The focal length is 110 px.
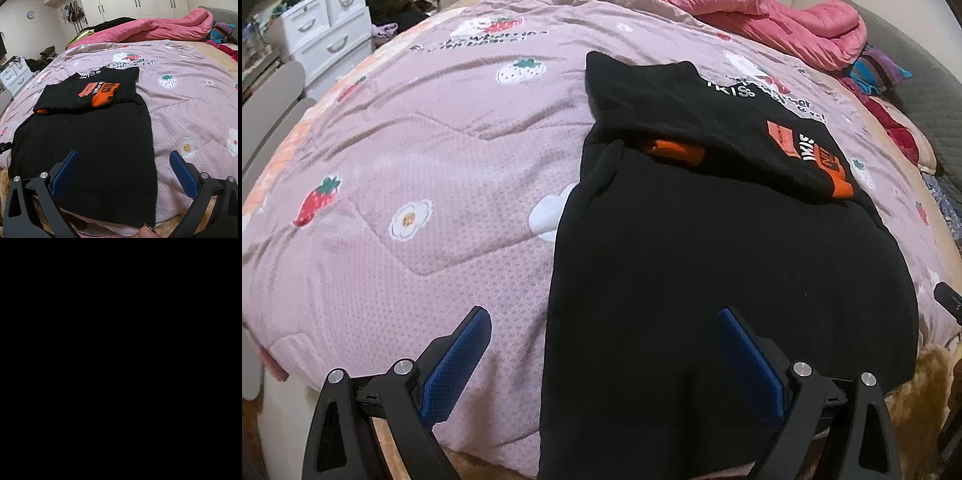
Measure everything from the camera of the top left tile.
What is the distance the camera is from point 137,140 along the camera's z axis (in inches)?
7.08

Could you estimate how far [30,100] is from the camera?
0.443m

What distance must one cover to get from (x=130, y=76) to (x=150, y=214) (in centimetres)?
33.5

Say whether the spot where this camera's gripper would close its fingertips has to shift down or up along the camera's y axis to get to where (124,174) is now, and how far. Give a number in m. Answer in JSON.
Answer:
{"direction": "down", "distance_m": 0.044}

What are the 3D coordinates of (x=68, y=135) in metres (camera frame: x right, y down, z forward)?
(-0.112, 0.037, 0.228)

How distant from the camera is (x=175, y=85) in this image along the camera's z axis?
28.0 centimetres

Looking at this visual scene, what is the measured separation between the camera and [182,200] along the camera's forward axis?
0.106m

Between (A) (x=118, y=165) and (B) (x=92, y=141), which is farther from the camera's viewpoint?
(B) (x=92, y=141)

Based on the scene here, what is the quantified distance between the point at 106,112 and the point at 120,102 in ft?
0.138

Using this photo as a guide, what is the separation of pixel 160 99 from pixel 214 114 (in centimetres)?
13.8

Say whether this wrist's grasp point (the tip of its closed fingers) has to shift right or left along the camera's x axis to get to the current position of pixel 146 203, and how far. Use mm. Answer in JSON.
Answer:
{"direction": "right", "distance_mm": 29}

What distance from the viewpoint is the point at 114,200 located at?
0.132m

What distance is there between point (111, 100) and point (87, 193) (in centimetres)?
20.7

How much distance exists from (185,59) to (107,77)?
0.347 metres

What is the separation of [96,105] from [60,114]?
12.0cm

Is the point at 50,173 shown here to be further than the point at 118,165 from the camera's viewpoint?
No

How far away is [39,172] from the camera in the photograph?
7.08 inches

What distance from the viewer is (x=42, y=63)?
1446 mm

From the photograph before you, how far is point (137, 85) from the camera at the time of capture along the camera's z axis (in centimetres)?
30.0

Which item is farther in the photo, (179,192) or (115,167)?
(115,167)

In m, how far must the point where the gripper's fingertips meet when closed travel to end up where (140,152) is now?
0.047

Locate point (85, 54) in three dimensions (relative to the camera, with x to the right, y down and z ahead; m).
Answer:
(-0.234, -0.440, 0.646)

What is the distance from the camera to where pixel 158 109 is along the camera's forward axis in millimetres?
232

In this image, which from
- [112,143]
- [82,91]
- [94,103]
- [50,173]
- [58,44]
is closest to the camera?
[50,173]

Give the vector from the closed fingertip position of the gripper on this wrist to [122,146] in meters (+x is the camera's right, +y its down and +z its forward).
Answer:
(-0.002, 0.007, 0.054)

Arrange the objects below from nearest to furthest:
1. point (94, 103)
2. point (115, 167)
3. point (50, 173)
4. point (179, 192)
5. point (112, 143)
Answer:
point (50, 173) < point (179, 192) < point (115, 167) < point (112, 143) < point (94, 103)

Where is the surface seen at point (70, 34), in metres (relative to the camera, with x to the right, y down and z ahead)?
(-1.477, -2.530, 2.435)
